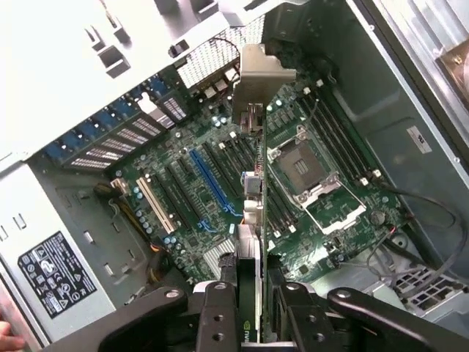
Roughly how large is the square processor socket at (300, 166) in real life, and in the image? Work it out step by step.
Physical size ≈ 6.9 cm
Endpoints: (286, 144), (313, 186)
Size in the image = sqrt((313 - 286)^2 + (186 - 144)^2) = 50 px
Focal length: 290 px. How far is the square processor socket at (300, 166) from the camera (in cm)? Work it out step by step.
Distance = focal length * physical size / size in the image = 290 * 6.9 / 50 = 40.0 cm
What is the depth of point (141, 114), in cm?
30.3
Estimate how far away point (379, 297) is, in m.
0.311
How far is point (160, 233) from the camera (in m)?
0.401
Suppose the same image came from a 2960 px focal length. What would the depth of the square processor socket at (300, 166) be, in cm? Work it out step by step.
Distance = focal length * physical size / size in the image = 2960 * 6.9 / 50 = 408.5 cm
